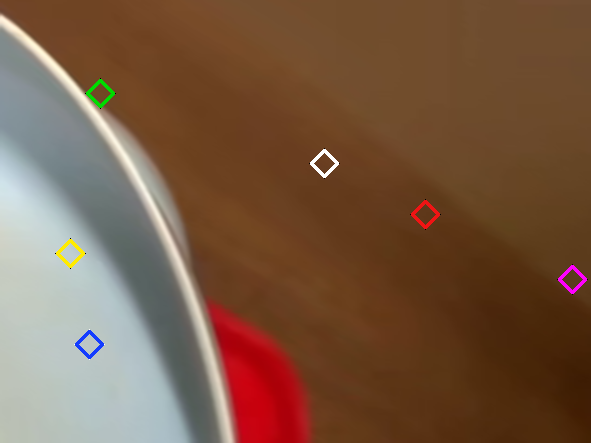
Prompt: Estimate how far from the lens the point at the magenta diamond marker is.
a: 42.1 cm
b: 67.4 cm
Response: b: 67.4 cm

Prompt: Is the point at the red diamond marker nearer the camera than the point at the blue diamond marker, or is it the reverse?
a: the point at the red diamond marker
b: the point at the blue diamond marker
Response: b: the point at the blue diamond marker

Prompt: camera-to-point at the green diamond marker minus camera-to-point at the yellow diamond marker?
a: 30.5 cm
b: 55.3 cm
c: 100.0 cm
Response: a: 30.5 cm

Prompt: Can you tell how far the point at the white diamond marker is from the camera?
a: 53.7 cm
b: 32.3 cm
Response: a: 53.7 cm

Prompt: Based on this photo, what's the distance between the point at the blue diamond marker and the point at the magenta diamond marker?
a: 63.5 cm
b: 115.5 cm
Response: a: 63.5 cm

